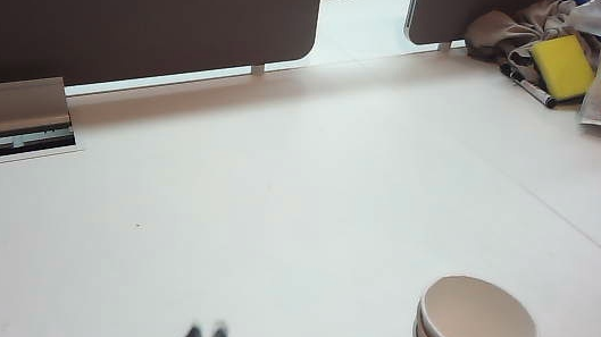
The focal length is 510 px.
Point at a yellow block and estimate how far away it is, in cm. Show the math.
Pixel: (560, 60)
Edges: (551, 40), (577, 95)
Size in the image = sqrt((577 - 551)^2 + (95 - 40)^2) = 61 px
True size: about 10.2 cm
Depth = focal length * true size / size in the image = 510 * 10.2 / 61 = 85.3 cm
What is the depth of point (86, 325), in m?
0.450
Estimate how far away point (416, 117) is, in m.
0.798
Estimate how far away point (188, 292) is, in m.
0.485
